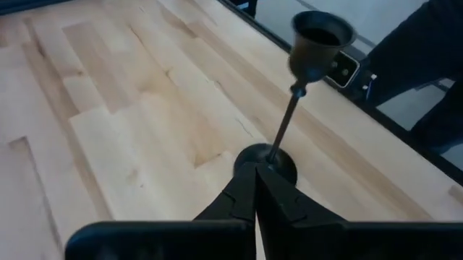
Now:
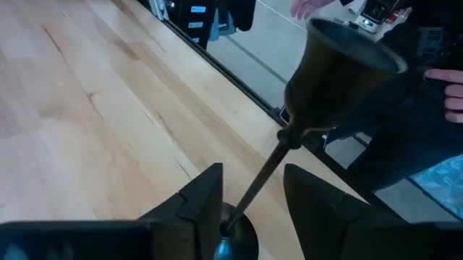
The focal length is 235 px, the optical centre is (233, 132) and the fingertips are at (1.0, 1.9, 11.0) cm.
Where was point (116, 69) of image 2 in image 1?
[181, 48]
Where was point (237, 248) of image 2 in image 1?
[279, 173]
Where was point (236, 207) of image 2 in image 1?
[274, 143]
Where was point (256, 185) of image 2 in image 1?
[283, 124]
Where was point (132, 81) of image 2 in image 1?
[194, 56]
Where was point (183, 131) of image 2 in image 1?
[237, 93]
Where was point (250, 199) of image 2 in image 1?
[282, 134]
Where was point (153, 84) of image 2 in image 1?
[210, 56]
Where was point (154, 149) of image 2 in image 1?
[217, 108]
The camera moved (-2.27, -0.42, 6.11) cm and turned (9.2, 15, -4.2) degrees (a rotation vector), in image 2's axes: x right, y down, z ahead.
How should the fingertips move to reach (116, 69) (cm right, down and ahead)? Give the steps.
In image 1: (181, 48)
Lens distortion: small
Corrected for the turn = (181, 48) rotated by (-9.2, -15, 4.2) degrees = (121, 77)
Disparity in y = 77 - 69 = 8 px, too small to triangulate
Depth ≈ 29.2 cm
Right of the camera ≈ -14.7 cm
Down from the camera ≈ -7.9 cm
Offset = (right, down, depth) - fingertips = (-14.7, -7.9, 29.2) - (1.0, 1.9, 11.0) = (-15.7, -9.8, 18.2) cm
Between the fingers? no
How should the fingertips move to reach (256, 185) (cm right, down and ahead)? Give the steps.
In image 1: (283, 124)
Lens distortion: small
Corrected for the turn = (283, 124) rotated by (-9.2, -15, 4.2) degrees = (220, 163)
Disparity in x = 220 - 256 = -36 px
Pixels from centre = 220 - 233 = -13 px
Depth = (focal length · move right - pixels from centre · move ahead) / disparity = (235 · (-2.27) - (-13) · 6.11) / (-36) = (-533.45 - (-79.43)) / (-36) = -454.02 / (-36) = 12.6 cm
Right of the camera = (x - centre x) · depth / focal length = (256 - 233) · 12.6 / 235 = 1.2 cm
Down from the camera = (y - centre y) · depth / focal length = (185 - 132) · 12.6 / 235 = 2.8 cm
Offset = (right, down, depth) - fingertips = (1.2, 2.8, 12.6) - (1.0, 1.9, 11.0) = (0.2, 0.9, 1.6) cm
Between the fingers? maybe
